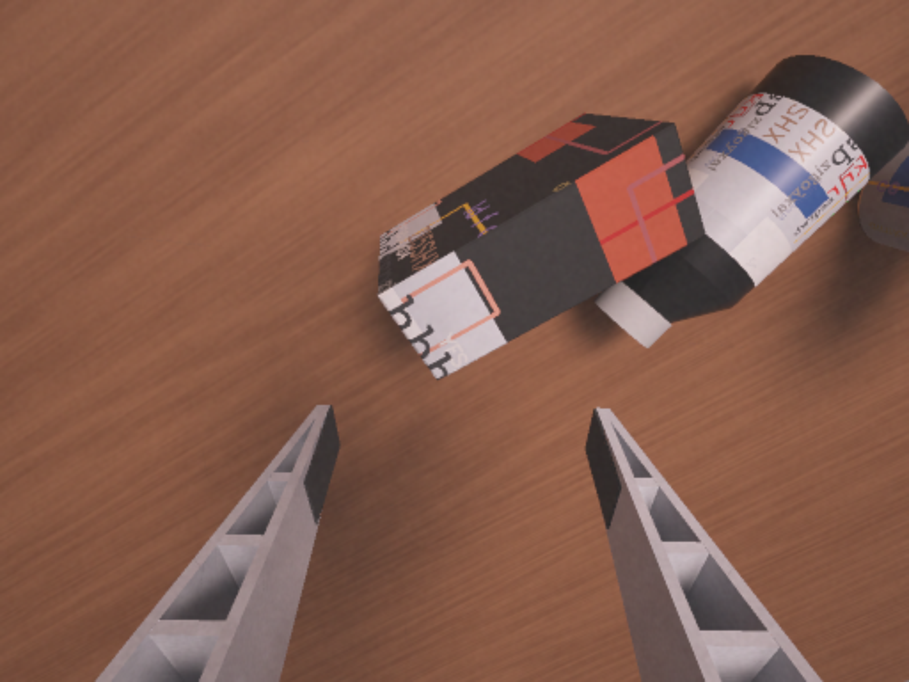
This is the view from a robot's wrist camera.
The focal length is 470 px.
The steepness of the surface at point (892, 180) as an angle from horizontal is 90°.
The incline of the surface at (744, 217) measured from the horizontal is 27°.
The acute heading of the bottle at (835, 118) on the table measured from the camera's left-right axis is 51°.
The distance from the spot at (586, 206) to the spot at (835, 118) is 9.1 cm.
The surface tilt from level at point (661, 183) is 0°.
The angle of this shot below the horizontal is 61°.
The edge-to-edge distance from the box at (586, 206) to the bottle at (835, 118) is 0.5 cm.
